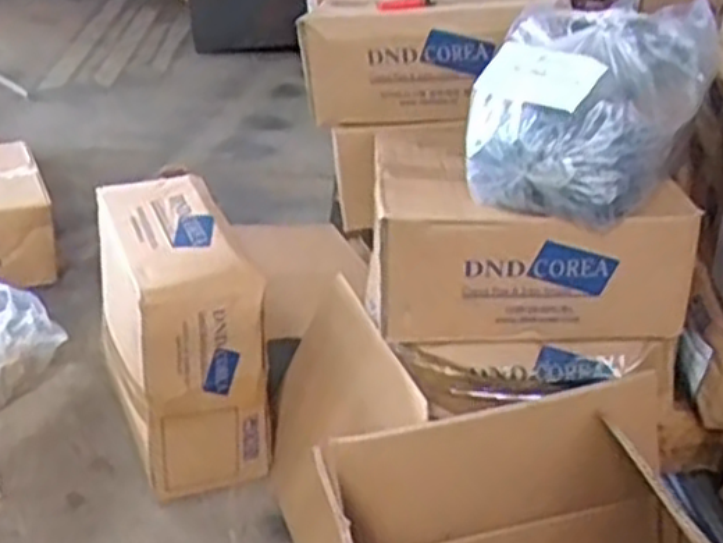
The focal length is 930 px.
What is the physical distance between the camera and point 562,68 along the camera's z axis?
0.921 meters

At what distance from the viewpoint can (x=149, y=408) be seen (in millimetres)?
1068

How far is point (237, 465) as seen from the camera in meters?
1.137

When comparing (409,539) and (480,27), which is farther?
(480,27)

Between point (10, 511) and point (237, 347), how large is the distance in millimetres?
323

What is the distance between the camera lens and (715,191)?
1141 millimetres

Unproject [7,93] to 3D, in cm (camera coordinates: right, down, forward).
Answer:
(-93.6, -47.0, 255.4)

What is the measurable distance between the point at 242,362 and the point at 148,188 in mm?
316

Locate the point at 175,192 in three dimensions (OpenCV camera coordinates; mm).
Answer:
(-244, -104, 1254)

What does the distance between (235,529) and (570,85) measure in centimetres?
63.1

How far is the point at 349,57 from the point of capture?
3.927 feet

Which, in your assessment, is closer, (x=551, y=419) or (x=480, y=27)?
(x=551, y=419)

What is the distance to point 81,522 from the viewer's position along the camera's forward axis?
1099 mm

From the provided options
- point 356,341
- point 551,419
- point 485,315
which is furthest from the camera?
point 356,341

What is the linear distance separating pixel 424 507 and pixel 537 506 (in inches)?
4.81

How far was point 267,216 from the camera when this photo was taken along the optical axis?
189.8 cm

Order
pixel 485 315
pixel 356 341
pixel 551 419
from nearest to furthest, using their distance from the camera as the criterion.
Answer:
pixel 551 419 → pixel 485 315 → pixel 356 341

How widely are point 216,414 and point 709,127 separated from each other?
684 millimetres

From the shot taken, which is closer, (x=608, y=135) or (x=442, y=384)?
(x=608, y=135)

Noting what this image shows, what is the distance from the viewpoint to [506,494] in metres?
0.909

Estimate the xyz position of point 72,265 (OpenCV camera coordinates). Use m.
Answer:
(-0.498, -0.011, 1.655)

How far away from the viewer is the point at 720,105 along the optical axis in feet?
3.516

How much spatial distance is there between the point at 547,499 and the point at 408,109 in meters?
0.533
